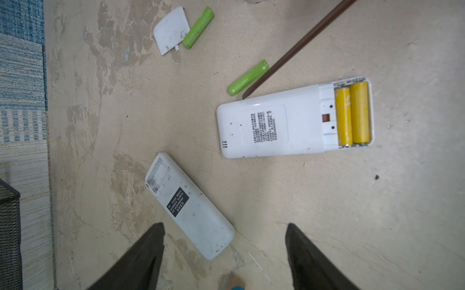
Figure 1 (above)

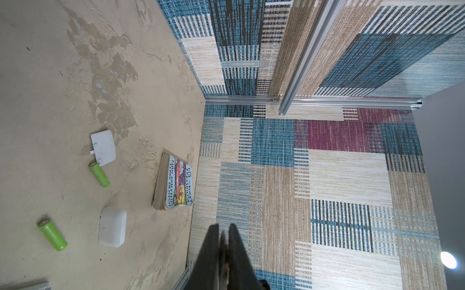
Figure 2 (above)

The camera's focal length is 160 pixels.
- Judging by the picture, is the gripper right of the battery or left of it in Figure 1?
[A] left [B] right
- [A] left
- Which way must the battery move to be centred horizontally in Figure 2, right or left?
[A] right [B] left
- [A] right
